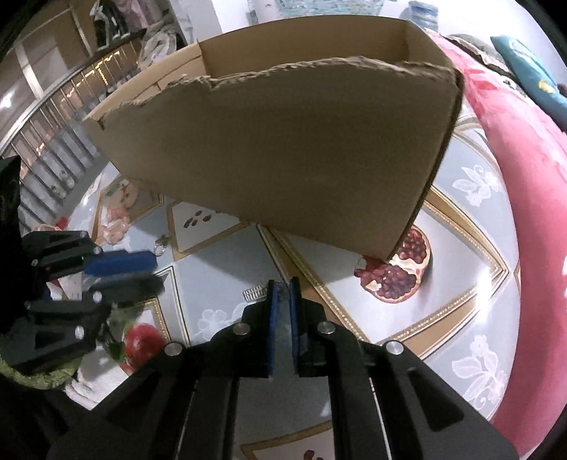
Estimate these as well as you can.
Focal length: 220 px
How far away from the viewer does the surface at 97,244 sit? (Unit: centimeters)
18.9

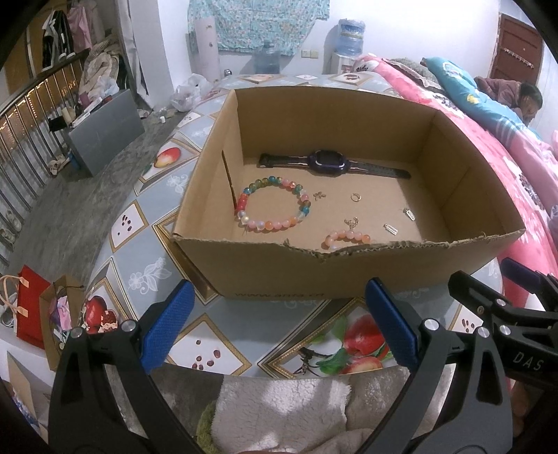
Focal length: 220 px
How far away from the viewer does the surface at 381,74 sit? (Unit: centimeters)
59.8

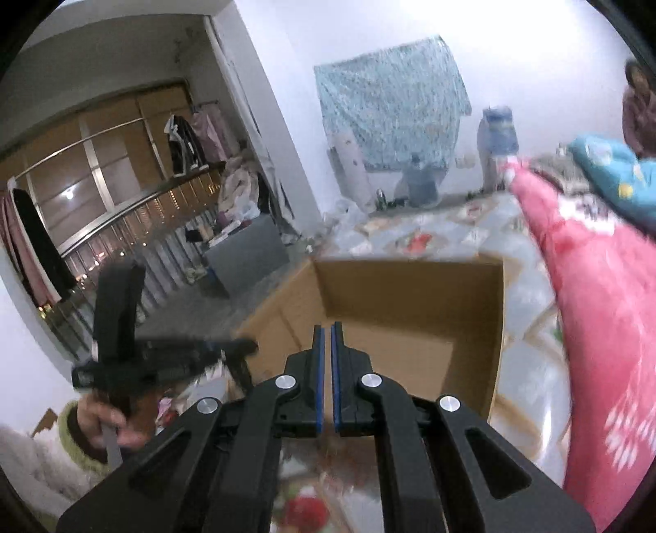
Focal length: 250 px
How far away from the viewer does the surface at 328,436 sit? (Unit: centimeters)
24.4

